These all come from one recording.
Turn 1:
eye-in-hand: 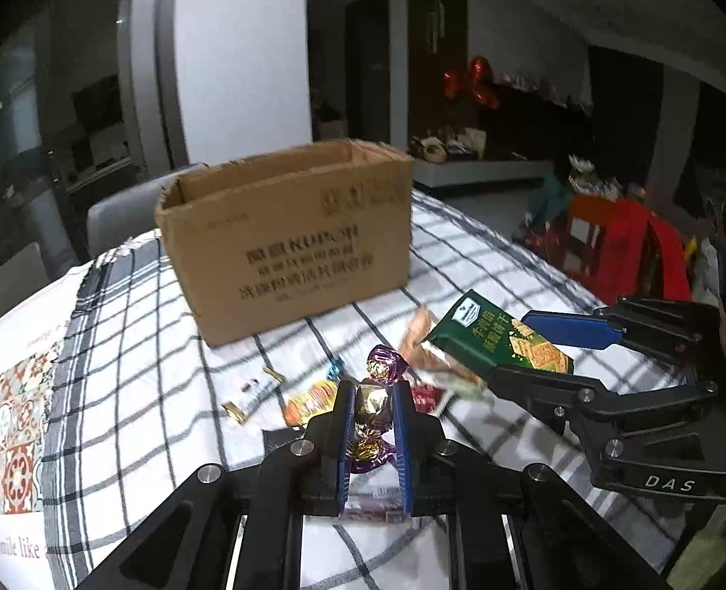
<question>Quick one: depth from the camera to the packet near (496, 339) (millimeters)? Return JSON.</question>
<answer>{"estimate_mm": 142}</answer>
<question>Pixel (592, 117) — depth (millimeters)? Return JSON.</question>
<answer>{"estimate_mm": 2860}</answer>
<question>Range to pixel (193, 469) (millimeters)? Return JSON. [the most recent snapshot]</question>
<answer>{"estimate_mm": 187}</answer>
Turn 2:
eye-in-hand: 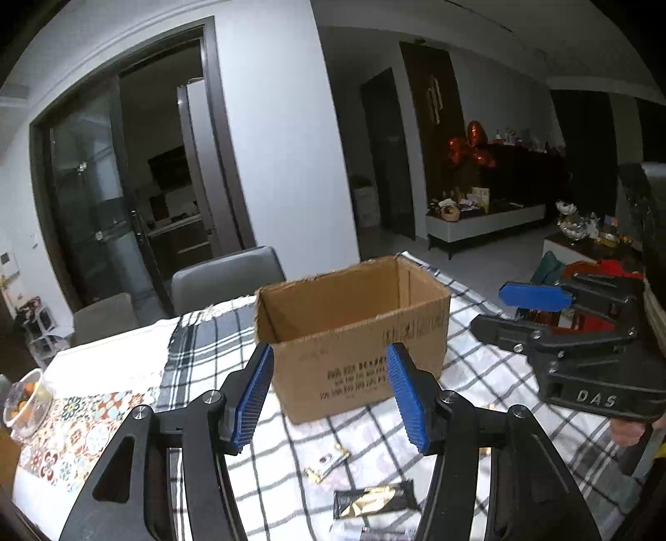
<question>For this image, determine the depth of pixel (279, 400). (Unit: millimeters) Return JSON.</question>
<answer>{"estimate_mm": 292}</answer>
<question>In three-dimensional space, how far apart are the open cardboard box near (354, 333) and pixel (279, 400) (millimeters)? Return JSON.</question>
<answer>{"estimate_mm": 130}</answer>
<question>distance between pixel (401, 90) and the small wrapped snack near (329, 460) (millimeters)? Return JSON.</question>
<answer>{"estimate_mm": 2996}</answer>
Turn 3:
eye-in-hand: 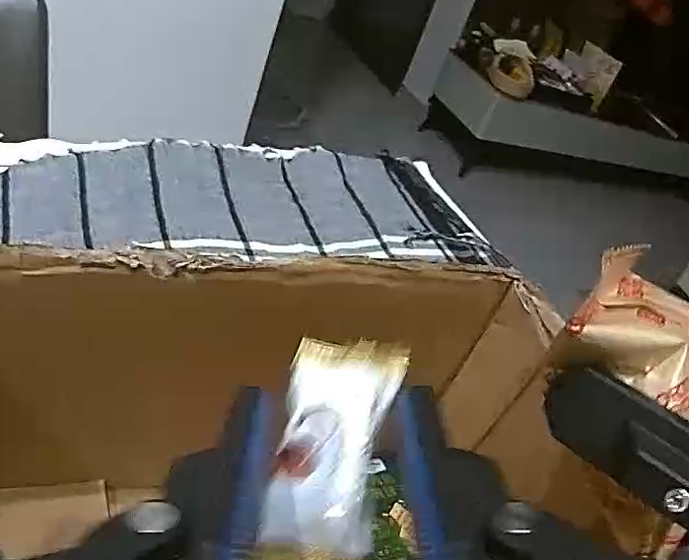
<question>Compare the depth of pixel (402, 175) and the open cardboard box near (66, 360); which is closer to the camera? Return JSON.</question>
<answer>{"estimate": "open cardboard box near (66, 360)"}</answer>
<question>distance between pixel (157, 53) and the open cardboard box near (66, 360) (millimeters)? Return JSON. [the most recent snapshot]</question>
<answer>{"estimate_mm": 1182}</answer>
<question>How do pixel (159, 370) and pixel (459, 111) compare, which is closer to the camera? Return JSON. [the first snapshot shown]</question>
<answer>{"estimate": "pixel (159, 370)"}</answer>
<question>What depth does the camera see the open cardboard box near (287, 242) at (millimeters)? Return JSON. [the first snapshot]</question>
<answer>{"estimate_mm": 259}</answer>
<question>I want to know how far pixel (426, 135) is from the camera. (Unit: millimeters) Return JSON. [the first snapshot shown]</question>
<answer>{"estimate_mm": 2416}</answer>
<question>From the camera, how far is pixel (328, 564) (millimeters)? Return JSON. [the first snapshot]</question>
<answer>{"estimate_mm": 137}</answer>
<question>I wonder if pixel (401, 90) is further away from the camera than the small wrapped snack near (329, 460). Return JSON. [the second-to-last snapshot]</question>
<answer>{"estimate": true}</answer>
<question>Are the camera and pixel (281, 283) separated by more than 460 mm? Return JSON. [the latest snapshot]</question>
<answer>{"estimate": false}</answer>
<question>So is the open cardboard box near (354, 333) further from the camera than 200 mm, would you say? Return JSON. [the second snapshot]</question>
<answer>{"estimate": true}</answer>
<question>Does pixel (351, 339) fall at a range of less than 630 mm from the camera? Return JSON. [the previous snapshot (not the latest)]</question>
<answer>{"estimate": true}</answer>
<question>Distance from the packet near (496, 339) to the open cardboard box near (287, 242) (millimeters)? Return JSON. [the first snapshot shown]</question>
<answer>{"estimate_mm": 190}</answer>
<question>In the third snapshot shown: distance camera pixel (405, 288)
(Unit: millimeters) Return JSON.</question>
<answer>{"estimate_mm": 224}</answer>
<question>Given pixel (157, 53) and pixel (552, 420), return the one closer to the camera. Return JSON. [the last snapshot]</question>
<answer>{"estimate": "pixel (552, 420)"}</answer>
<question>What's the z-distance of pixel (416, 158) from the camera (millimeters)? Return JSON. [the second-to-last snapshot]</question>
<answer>{"estimate_mm": 2379}</answer>
